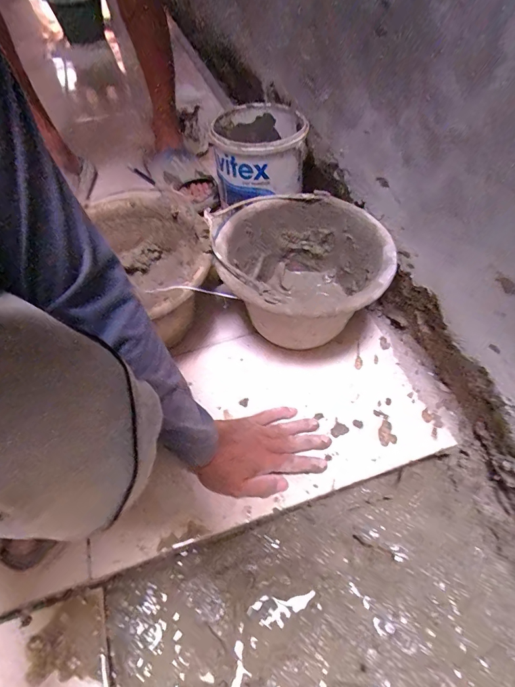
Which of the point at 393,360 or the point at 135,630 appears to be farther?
the point at 393,360

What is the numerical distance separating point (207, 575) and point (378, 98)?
65.8cm

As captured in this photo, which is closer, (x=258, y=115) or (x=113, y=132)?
(x=258, y=115)

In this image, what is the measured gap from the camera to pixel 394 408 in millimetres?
547

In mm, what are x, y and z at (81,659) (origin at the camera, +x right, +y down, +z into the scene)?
(-205, 369, 427)

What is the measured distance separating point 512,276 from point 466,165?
0.393 feet

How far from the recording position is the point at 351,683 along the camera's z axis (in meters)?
0.406

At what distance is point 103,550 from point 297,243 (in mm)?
540

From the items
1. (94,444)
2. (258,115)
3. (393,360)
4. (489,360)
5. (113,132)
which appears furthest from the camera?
(113,132)

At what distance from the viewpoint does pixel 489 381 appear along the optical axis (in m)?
0.441

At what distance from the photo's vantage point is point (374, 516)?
0.506 metres

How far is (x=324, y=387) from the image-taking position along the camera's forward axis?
0.570 metres

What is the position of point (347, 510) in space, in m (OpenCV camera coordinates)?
(0.126, 0.233, 0.511)

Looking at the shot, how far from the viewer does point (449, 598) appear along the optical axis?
1.491 feet

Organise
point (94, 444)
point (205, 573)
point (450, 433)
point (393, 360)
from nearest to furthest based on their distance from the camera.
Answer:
point (94, 444)
point (205, 573)
point (450, 433)
point (393, 360)

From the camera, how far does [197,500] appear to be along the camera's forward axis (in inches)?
18.68

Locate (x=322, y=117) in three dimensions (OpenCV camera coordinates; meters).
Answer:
(0.113, -0.390, 0.630)

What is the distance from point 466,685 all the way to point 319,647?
164mm

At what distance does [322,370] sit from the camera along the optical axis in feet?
1.932

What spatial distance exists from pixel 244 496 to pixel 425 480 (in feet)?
0.893

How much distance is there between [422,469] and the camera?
54.5 centimetres

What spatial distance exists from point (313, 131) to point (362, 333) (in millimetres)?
397
